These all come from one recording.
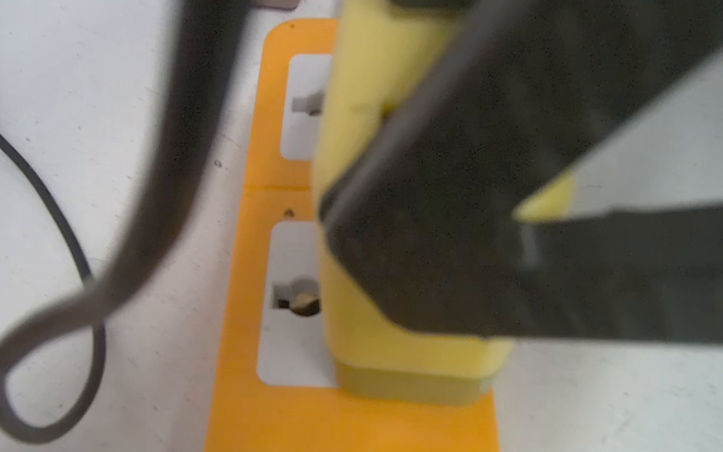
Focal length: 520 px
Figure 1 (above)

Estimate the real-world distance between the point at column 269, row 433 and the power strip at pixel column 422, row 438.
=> About 2.5 cm.
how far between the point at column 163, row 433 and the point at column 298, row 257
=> About 5.1 cm.
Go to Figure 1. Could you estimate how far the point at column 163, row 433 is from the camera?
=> About 10.9 cm.
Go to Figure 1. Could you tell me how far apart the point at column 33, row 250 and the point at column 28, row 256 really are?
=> About 0.2 cm.
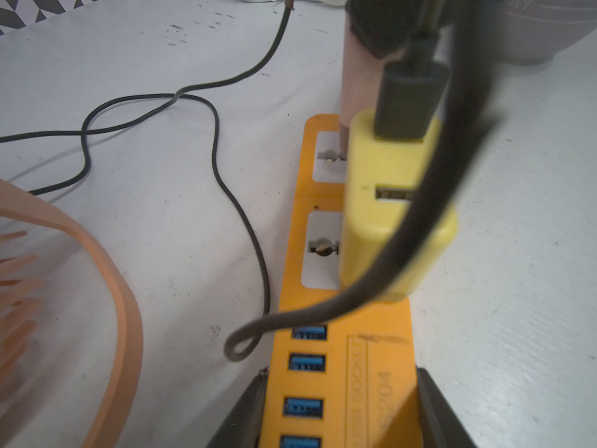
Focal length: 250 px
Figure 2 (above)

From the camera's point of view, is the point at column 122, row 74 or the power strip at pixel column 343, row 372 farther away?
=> The point at column 122, row 74.
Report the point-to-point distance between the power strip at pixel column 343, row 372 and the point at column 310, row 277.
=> About 3.6 cm.
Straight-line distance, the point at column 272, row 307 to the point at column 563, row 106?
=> About 26.9 cm.
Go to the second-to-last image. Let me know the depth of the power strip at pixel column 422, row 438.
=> About 8.6 cm.
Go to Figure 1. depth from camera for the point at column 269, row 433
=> About 8.3 cm.
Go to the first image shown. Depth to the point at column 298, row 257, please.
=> About 10.3 cm.
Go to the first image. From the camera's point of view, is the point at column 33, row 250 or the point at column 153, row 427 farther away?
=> The point at column 33, row 250.
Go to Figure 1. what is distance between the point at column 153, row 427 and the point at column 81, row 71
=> About 12.3 cm.
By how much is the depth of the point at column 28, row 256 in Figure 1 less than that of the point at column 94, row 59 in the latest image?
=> 14.2 cm.
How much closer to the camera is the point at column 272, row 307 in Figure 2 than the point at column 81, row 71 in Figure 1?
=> 4.4 cm.
